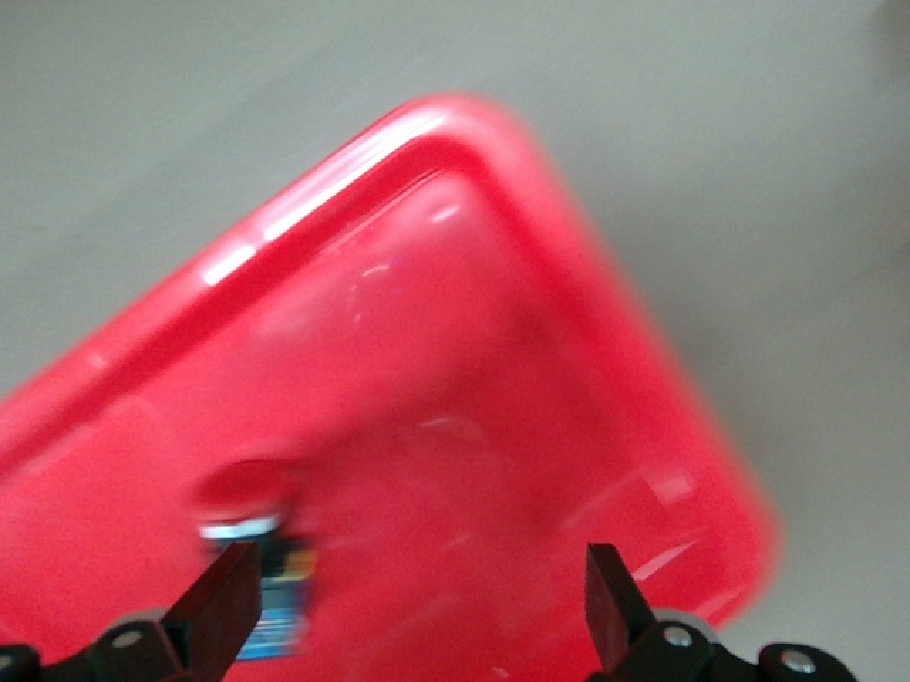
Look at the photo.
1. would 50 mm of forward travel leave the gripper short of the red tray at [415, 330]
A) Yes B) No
A
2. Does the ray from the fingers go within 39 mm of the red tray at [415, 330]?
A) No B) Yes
A
